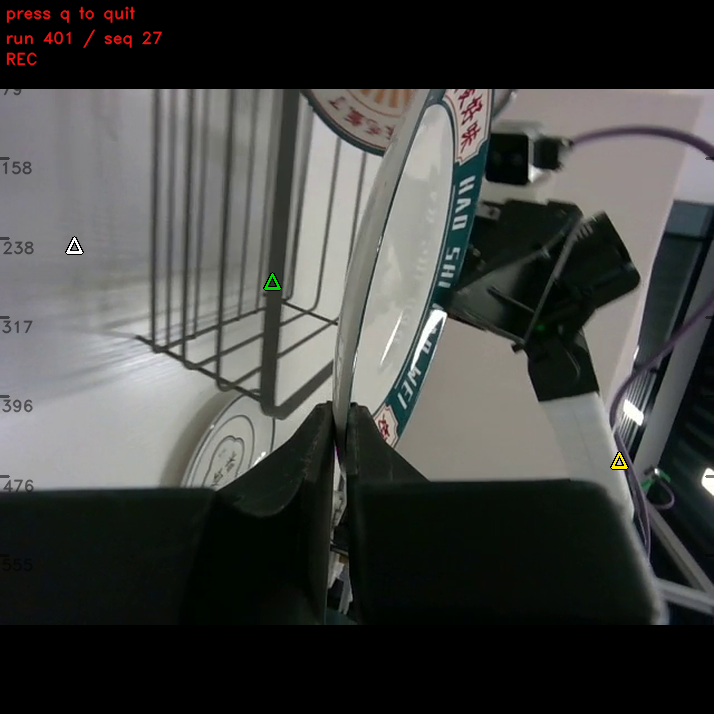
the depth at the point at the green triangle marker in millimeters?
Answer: About 455 mm.
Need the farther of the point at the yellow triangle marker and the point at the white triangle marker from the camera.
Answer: Looks like the point at the yellow triangle marker.
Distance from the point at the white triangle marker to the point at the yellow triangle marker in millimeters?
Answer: I get 507 mm.
